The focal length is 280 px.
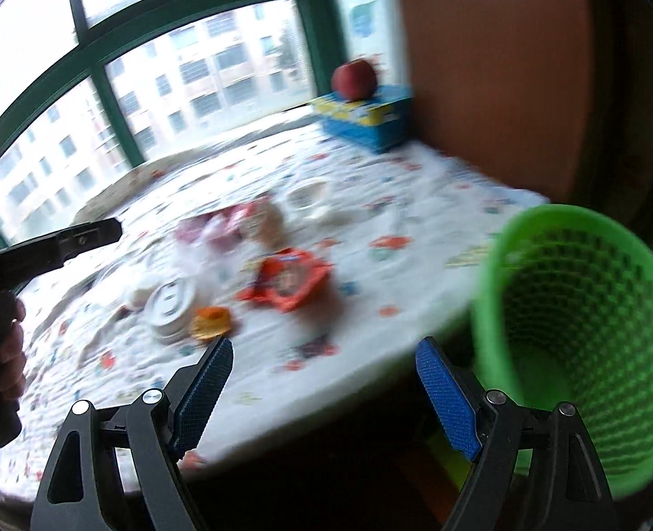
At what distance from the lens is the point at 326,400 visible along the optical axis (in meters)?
0.184

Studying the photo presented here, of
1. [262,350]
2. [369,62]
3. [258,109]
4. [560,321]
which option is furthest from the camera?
[258,109]

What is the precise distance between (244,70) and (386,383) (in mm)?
832

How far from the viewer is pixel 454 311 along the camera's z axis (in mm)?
212

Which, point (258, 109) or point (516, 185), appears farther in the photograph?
point (258, 109)

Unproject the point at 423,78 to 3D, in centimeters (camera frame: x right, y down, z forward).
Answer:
(15.3, -29.3, 34.4)

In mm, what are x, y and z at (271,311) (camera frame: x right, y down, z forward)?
(-53, 44, 261)

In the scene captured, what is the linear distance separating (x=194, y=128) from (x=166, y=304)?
61.7 cm

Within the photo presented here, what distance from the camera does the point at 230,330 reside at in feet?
0.836

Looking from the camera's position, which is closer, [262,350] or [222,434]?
[222,434]

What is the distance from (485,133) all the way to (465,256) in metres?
0.201

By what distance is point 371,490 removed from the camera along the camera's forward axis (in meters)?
0.320

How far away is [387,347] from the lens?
0.669 feet

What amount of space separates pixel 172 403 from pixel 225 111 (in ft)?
2.703

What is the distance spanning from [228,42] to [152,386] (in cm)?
82.0

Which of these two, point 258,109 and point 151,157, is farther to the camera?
point 258,109

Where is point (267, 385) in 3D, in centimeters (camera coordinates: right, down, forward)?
(-4.6, 9.5, 20.3)

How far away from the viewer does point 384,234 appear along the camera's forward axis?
0.301 metres

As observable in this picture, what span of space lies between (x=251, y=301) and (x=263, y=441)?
0.478 ft

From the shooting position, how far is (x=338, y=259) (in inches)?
11.44

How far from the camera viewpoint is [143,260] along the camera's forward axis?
1.269ft

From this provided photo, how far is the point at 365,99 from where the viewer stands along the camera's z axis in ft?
1.435

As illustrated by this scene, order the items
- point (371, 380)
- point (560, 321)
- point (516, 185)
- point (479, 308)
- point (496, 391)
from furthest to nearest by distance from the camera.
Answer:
1. point (516, 185)
2. point (560, 321)
3. point (371, 380)
4. point (479, 308)
5. point (496, 391)
